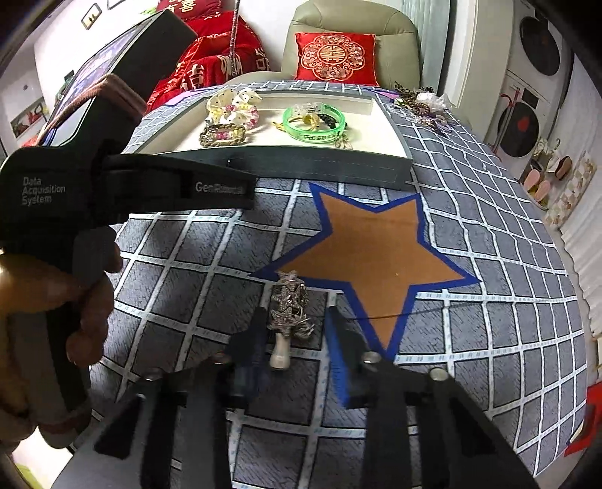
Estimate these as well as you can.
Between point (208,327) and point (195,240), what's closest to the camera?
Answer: Point (208,327).
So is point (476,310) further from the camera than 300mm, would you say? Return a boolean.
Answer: False
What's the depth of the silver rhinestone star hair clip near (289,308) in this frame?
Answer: 127mm.
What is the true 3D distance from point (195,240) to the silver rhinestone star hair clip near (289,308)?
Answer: 91mm.
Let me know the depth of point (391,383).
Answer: 64mm.
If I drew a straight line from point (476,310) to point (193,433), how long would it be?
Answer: 177mm.
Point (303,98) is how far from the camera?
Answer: 307mm.
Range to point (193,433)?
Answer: 44mm.
